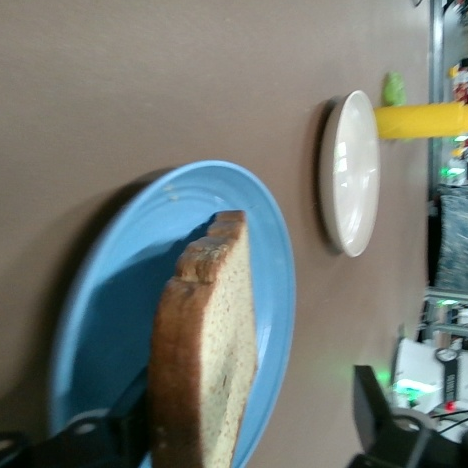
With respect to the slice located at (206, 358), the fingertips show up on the right side of the frame.
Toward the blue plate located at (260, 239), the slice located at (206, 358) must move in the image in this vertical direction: up.
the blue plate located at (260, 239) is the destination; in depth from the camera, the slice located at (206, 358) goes farther
